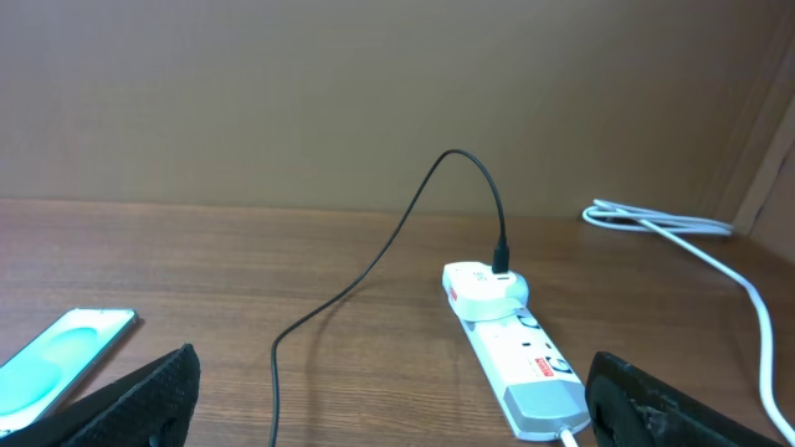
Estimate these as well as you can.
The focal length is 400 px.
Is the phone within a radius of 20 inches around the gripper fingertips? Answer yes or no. yes
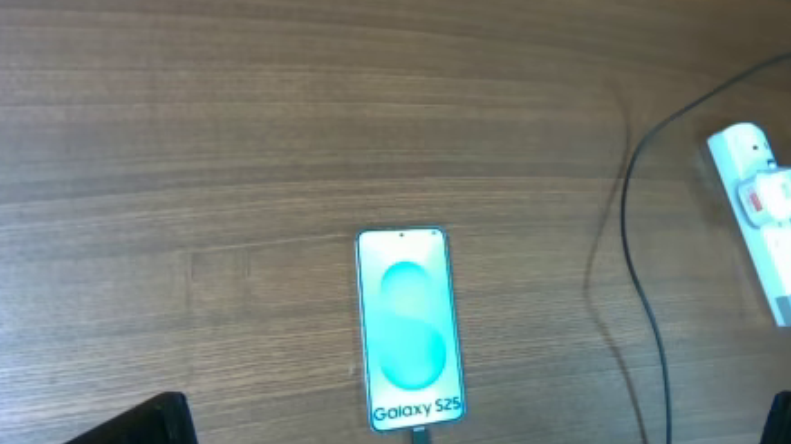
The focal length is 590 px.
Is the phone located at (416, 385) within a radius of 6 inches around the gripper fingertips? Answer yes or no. no
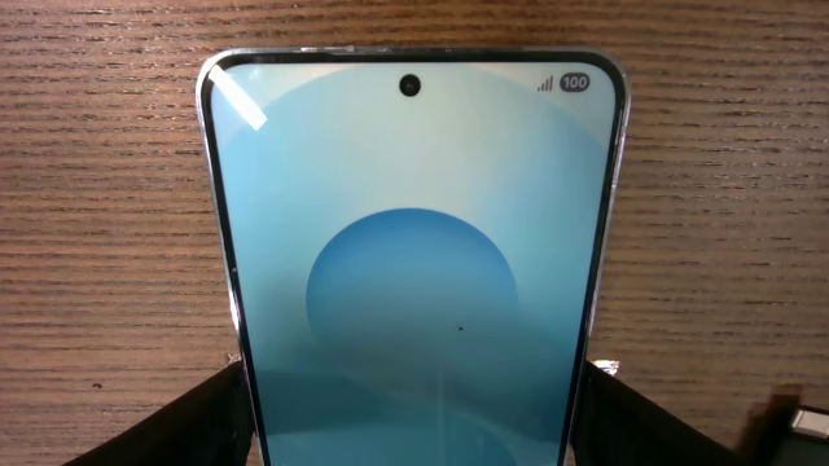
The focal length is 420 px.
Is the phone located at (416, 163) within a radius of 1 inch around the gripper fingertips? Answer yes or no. no
